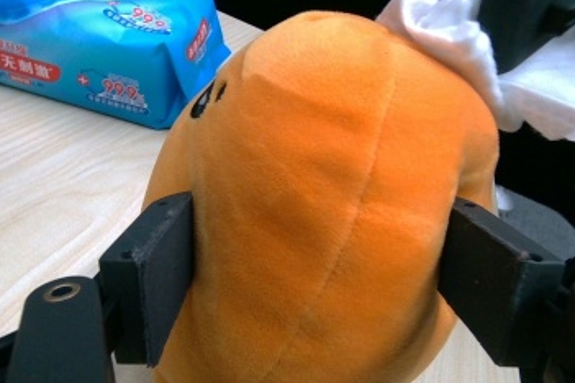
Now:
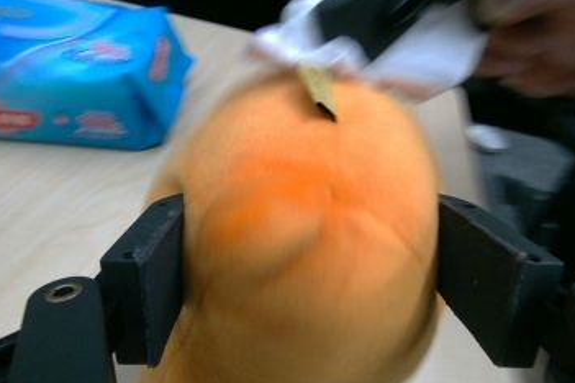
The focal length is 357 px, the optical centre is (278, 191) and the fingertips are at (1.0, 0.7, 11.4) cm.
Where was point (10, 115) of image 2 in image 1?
[32, 64]
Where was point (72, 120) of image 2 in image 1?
[96, 82]
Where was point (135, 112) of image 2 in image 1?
[163, 86]
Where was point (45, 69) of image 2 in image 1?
[80, 23]
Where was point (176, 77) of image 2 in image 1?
[211, 64]
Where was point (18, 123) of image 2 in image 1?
[40, 74]
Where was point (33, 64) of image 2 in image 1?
[70, 15]
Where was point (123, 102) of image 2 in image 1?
[154, 73]
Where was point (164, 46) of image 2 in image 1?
[205, 30]
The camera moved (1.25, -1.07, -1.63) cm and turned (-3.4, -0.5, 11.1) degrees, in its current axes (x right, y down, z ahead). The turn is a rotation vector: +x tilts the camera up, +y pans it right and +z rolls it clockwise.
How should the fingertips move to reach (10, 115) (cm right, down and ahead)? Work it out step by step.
In image 1: (32, 64)
Lens distortion: small
Corrected for the turn = (32, 64) rotated by (3.4, 0.5, -11.1) degrees = (10, 91)
Parallax in y = 91 - 115 = -24 px
Pixels from centre = 91 - 191 = -100 px
Depth = (focal length * move down - pixels from centre * move ahead) / parallax = (357 * (-1.07) - (-100) * (-1.63)) / (-24) = (-381.99 - 163) / (-24) = -544.99 / (-24) = 22.7 cm
Right of the camera ~ -17.2 cm
Down from the camera ~ -4.9 cm
Offset = (right, down, depth) - fingertips = (-17.2, -4.9, 22.7) - (1.0, 0.7, 11.4) = (-18.2, -5.6, 11.3) cm
Between the fingers? no
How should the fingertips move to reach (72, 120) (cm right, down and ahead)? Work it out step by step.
In image 1: (96, 82)
Lens distortion: small
Corrected for the turn = (96, 82) rotated by (3.4, 0.5, -11.1) degrees = (77, 97)
Parallax in y = 97 - 120 = -23 px
Pixels from centre = 97 - 191 = -94 px
Depth = (focal length * move down - pixels from centre * move ahead) / parallax = (357 * (-1.07) - (-94) * (-1.63)) / (-23) = (-381.99 - 153.22) / (-23) = -535.21 / (-23) = 23.3 cm
Right of the camera = (x - centre x) * depth / focal length = (72 - 278) * 23.3 / 357 = -13.4 cm
Down from the camera = (y - centre y) * depth / focal length = (120 - 191) * 23.3 / 357 = -4.6 cm
Offset = (right, down, depth) - fingertips = (-13.4, -4.6, 23.3) - (1.0, 0.7, 11.4) = (-14.4, -5.3, 11.9) cm
Between the fingers? no
